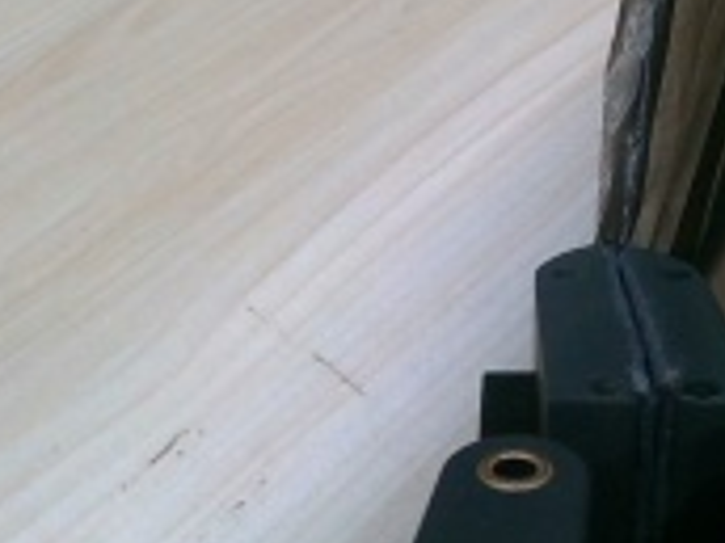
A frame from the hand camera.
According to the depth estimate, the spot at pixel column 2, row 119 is 33 centimetres from the camera.
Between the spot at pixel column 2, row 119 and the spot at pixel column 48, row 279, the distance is 7 centimetres.
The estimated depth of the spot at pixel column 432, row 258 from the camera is 27 centimetres.
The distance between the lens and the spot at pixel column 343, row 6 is 35 centimetres.
